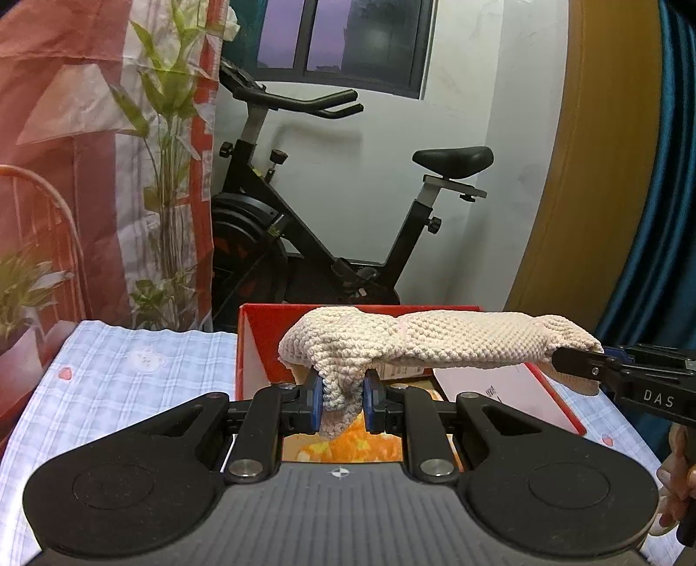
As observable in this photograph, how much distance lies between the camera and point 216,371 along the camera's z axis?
0.416 meters

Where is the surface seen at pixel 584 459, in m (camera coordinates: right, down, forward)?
(0.055, 0.037, 0.051)

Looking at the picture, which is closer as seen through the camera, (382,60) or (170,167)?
(170,167)

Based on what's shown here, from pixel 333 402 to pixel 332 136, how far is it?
1186mm

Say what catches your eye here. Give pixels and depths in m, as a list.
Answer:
- light blue checked cloth [131, 375]: 0.372 m
- open red box [261, 335]: 0.356 m
- exercise bike [296, 229]: 1.026 m
- cream knitted cloth [435, 338]: 0.153 m
- red printed curtain [87, 131]: 0.358 m

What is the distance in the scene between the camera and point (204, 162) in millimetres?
788

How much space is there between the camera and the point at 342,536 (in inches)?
1.66

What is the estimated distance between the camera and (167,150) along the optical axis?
61.1 cm

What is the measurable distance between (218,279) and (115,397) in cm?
79.6

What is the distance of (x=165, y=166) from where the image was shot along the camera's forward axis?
0.623 m

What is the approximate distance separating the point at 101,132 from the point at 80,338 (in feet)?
1.146

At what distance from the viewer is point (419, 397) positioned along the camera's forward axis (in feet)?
0.315

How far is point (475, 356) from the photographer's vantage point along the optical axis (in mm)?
151

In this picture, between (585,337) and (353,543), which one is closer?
(353,543)

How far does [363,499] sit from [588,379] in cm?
20.0

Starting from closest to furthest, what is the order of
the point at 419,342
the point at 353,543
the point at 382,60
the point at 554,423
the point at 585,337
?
the point at 353,543
the point at 419,342
the point at 585,337
the point at 554,423
the point at 382,60

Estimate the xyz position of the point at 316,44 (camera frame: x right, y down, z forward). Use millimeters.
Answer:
(-104, -1049, 1063)

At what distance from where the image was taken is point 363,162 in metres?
1.164
